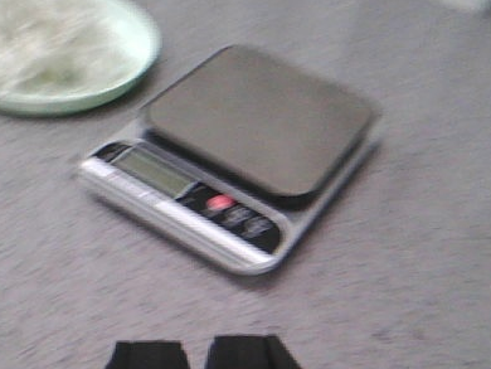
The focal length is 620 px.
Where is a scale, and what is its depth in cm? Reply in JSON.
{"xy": [236, 156], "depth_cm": 40.5}
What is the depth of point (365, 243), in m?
0.413
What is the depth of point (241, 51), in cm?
50.1
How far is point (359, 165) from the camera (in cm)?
47.4
